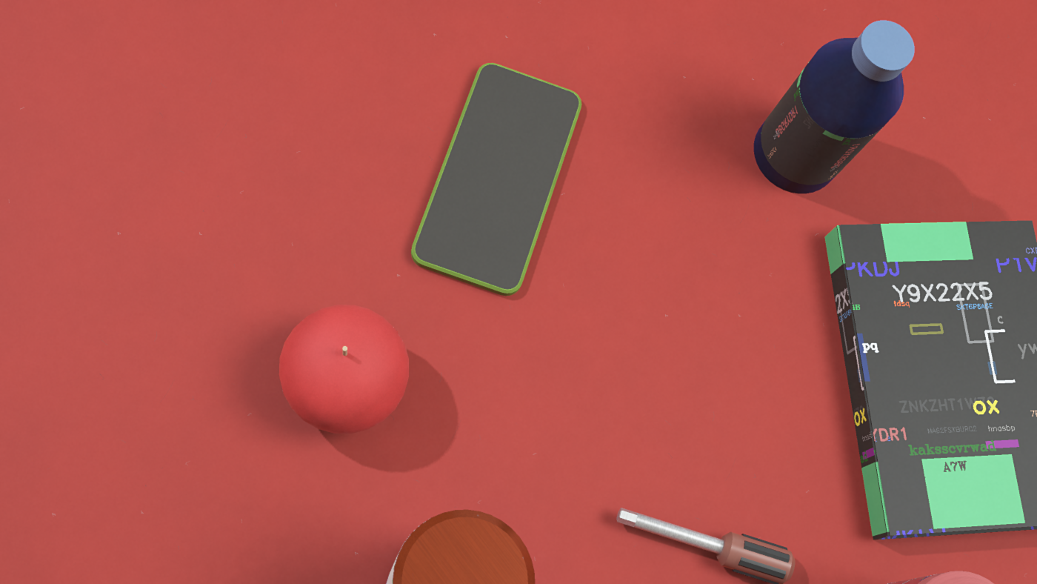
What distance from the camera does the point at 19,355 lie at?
0.686 m

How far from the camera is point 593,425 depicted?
2.359 ft

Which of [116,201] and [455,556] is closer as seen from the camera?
[455,556]

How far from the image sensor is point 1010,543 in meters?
0.732

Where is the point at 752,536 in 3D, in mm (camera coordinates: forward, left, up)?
(698, -133, -139)

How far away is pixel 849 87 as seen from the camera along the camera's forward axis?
67.8cm

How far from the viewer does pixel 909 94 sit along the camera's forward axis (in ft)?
2.686

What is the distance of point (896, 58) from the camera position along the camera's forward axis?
2.163 ft

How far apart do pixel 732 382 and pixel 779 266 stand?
0.272 ft

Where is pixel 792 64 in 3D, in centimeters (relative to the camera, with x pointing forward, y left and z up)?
(81.3, -18.2, 15.1)

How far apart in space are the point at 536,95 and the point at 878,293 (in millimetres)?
243

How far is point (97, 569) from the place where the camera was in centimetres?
65.7

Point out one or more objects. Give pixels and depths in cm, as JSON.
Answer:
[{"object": "phone", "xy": [497, 179], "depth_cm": 75.0}, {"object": "bottle", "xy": [834, 108], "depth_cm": 68.9}]

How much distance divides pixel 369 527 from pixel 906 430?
0.317 meters

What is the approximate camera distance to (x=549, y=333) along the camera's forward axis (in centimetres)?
73.3

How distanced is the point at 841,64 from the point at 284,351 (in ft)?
1.127

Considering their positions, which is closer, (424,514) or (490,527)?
(490,527)

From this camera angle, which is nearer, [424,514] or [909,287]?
[424,514]
